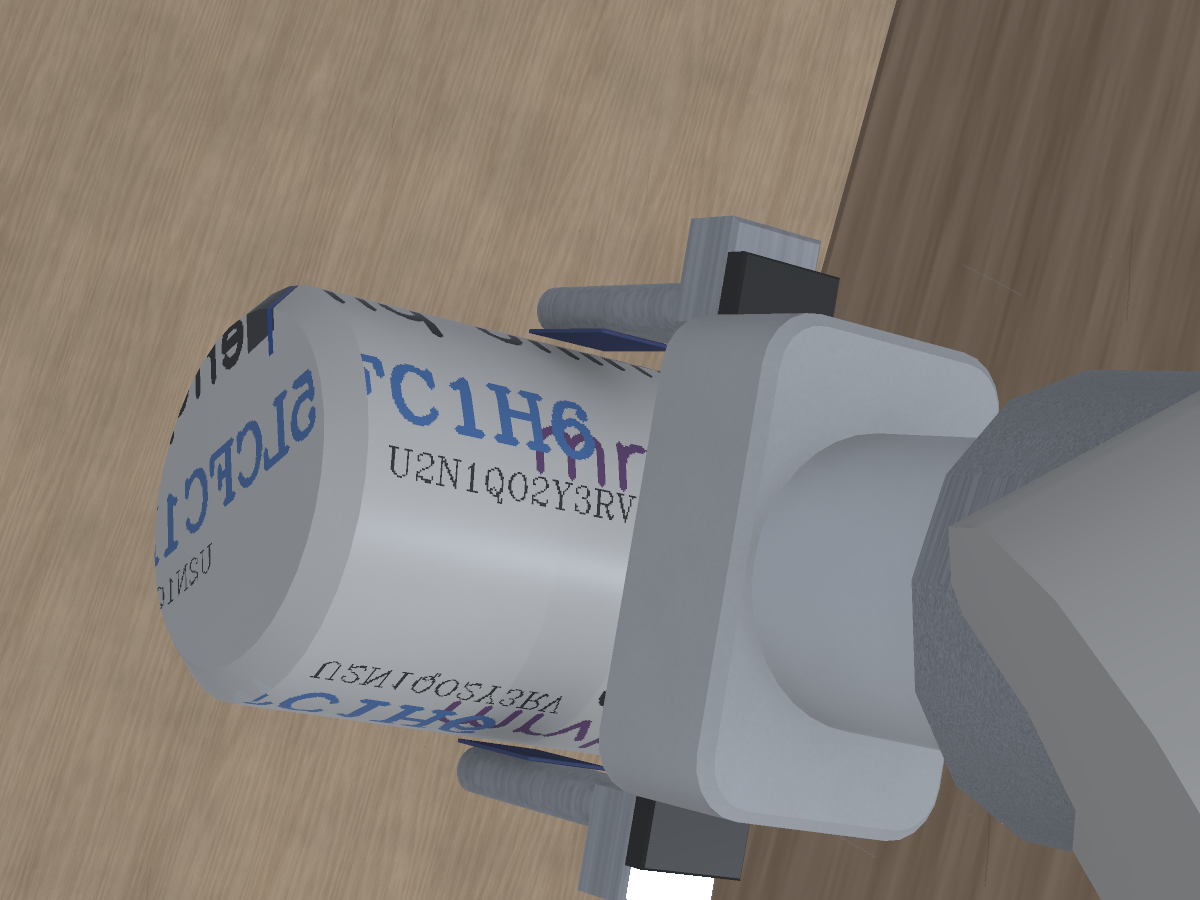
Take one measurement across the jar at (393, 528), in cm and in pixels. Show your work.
Actual size ≈ 8.1 cm
Opposite edges: (363, 721), (428, 315)
Apparent size = sqrt((428 - 363)^2 + (721 - 315)^2) = 411 px
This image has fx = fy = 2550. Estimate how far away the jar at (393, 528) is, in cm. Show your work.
Depth = focal length * actual size / apparent size = 2550 * 8.1 / 411 = 50.3 cm
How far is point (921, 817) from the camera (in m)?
0.443
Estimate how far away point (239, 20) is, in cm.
171.1
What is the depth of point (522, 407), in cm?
49.5
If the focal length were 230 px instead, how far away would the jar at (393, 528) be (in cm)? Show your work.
Depth = focal length * actual size / apparent size = 230 * 8.1 / 411 = 4.5 cm
